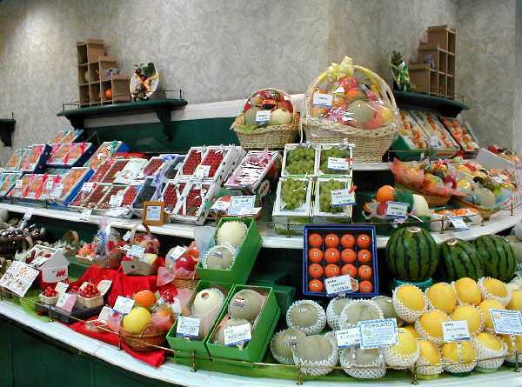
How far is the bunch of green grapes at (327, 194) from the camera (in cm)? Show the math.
Endpoints: (333, 179), (333, 213)
Actual span ≈ 19.2 cm
Span in pixels = 213 - 179 = 34 px
Focal length ≈ 490 px
Distance from the camera = focal length * actual span / span in pixels = 490 * 19.2 / 34 = 276.7 cm
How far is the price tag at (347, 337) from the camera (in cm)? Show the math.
Endpoints: (335, 339), (360, 335)
Actual span ≈ 10.4 cm
Span in pixels = sqrt((360 - 335)^2 + (339 - 335)^2) = 25 px
Distance from the camera = focal length * actual span / span in pixels = 490 * 10.4 / 25 = 203.8 cm
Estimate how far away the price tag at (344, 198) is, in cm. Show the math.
Endpoints: (330, 197), (355, 197)
Actual span ≈ 13.0 cm
Span in pixels = 355 - 330 = 25 px
Distance from the camera = focal length * actual span / span in pixels = 490 * 13.0 / 25 = 254.8 cm
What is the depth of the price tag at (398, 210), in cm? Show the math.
Endpoints: (386, 209), (408, 209)
Actual span ≈ 11.9 cm
Span in pixels = 408 - 386 = 22 px
Distance from the camera = focal length * actual span / span in pixels = 490 * 11.9 / 22 = 265.0 cm
